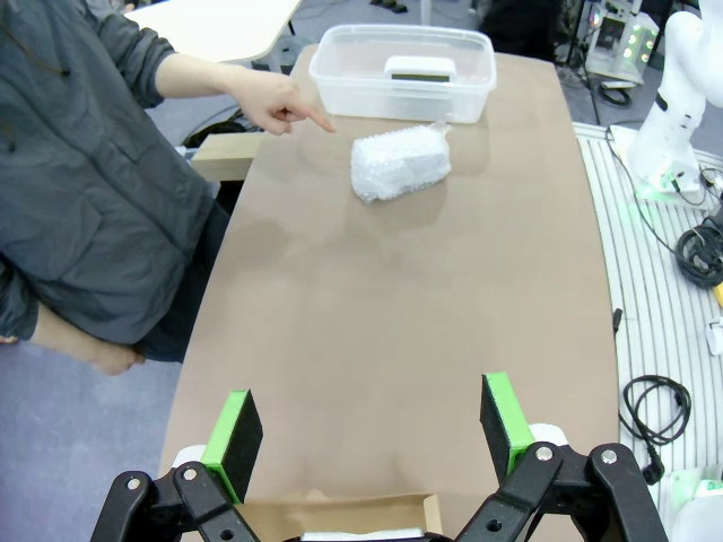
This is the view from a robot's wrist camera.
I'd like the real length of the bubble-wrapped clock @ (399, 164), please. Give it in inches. 6 in
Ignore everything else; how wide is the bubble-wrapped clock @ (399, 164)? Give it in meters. 0.10 m
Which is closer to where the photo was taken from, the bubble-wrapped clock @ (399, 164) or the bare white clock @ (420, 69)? The bubble-wrapped clock
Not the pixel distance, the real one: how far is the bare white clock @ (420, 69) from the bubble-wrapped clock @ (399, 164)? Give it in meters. 0.26 m
